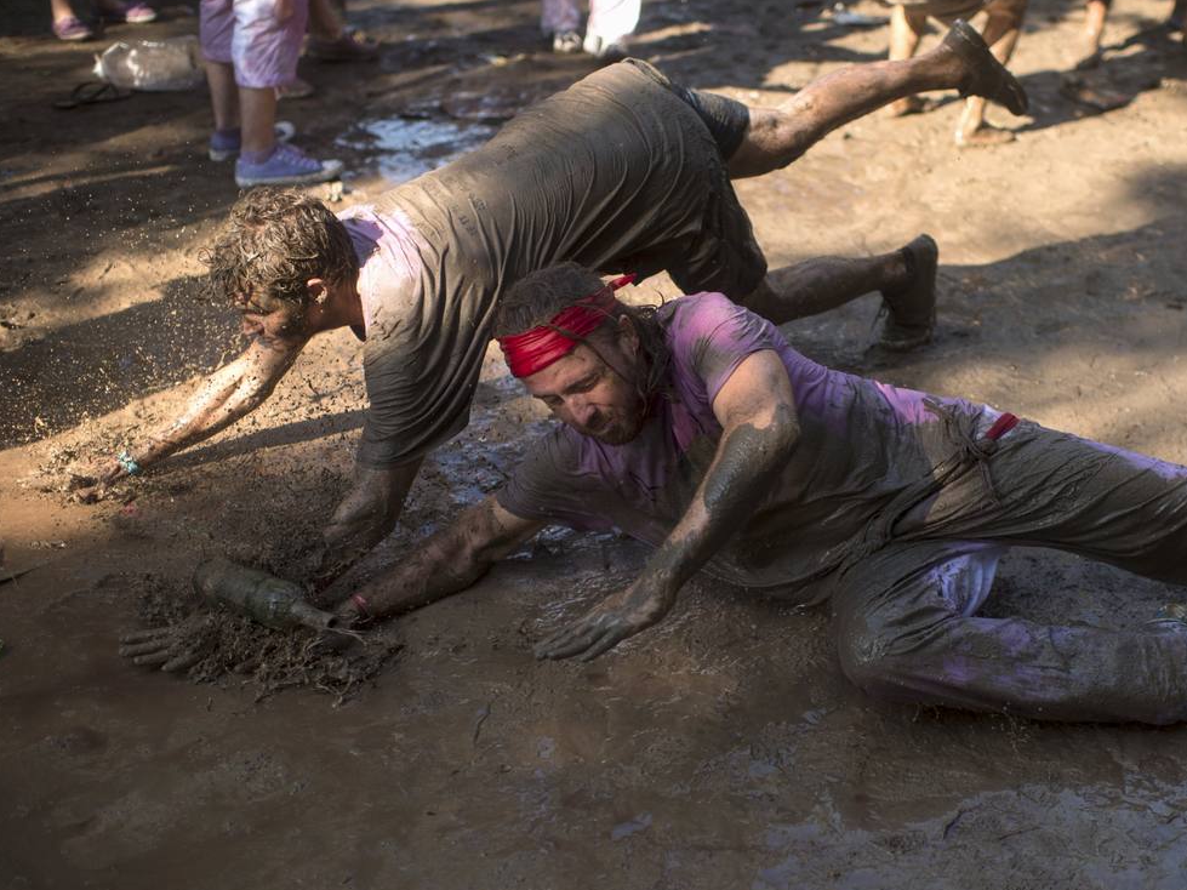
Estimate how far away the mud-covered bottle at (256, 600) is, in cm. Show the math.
Opposite edges: (195, 571), (337, 626)
True span ≈ 38.1 cm
Span in pixels = √((337 − 195)² + (626 − 571)²) = 152 px
Focal length ≈ 1320 px
Depth = focal length × true span / span in pixels = 1320 × 38.1 / 152 = 330.9 cm
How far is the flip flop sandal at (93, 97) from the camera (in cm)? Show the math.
Opposite edges: (52, 107), (130, 92)
True span ≈ 39.0 cm
Span in pixels = √((130 − 52)² + (107 − 92)²) = 79 px
Depth = focal length × true span / span in pixels = 1320 × 39.0 / 79 = 651.6 cm
